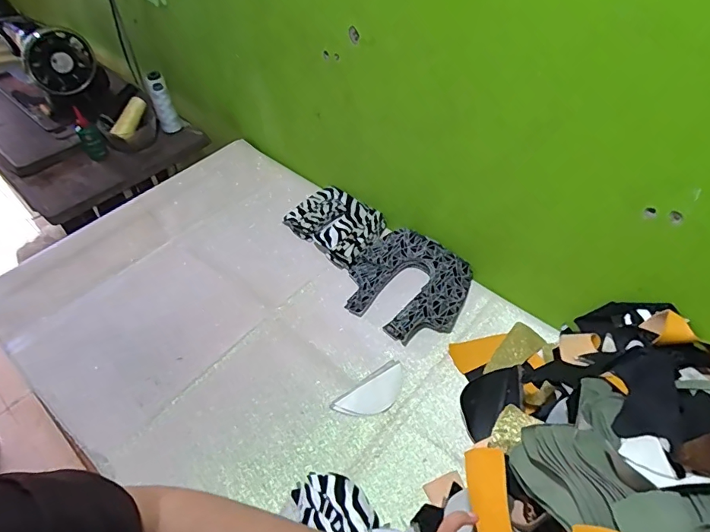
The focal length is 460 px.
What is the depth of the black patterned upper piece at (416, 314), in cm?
77.9
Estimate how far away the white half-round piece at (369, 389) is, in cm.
66.8
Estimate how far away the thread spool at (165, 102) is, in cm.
108.5
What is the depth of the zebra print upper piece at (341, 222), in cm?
87.6
